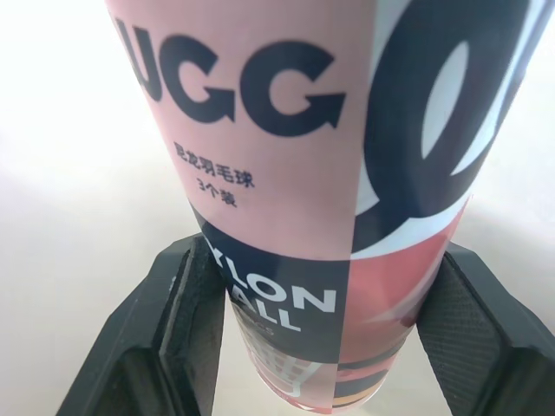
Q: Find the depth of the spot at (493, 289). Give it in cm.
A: approx. 6.4 centimeters
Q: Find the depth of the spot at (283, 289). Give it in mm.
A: approx. 63 millimeters
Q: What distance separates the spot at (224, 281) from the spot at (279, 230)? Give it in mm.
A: approx. 29 millimeters
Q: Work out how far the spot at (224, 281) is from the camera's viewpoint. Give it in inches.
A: approx. 3.1 inches
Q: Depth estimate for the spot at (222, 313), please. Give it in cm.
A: approx. 8.2 centimeters
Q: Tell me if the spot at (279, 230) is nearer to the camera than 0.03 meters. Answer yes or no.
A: no
